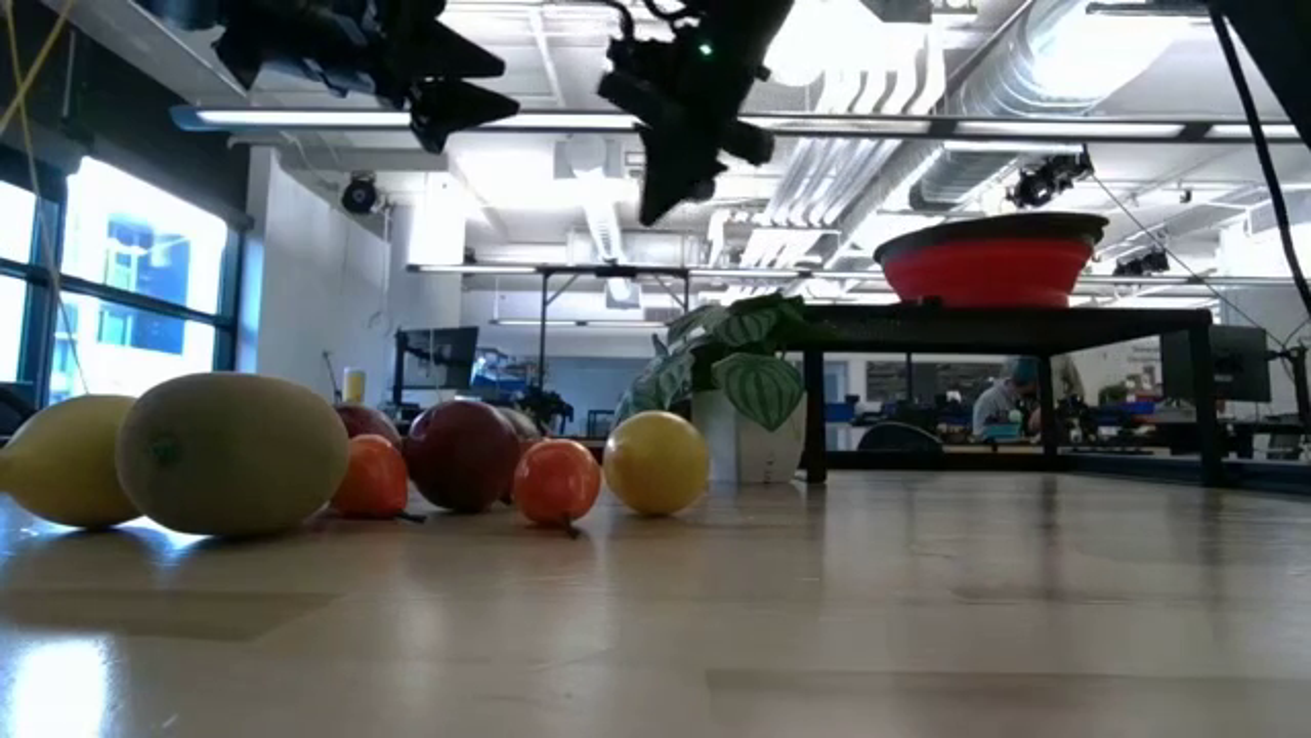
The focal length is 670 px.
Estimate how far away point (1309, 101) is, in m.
0.400
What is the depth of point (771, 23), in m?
0.466
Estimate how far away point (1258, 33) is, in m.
0.414
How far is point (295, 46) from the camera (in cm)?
49.4
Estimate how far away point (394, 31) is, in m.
0.452
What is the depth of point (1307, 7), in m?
0.385
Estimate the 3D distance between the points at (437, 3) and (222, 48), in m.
0.163
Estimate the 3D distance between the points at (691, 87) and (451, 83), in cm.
20.5
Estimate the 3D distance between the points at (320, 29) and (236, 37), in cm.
6.7
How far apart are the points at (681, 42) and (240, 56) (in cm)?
33.2
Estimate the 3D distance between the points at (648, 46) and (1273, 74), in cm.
40.1
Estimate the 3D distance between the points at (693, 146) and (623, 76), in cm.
8.1
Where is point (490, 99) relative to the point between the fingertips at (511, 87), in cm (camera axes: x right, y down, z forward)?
-2.2, -0.1, 2.7
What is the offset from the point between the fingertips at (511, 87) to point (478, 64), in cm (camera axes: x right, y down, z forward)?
-1.6, -0.2, -3.3
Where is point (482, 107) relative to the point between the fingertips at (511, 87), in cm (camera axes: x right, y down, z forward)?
-2.9, 0.5, 2.6
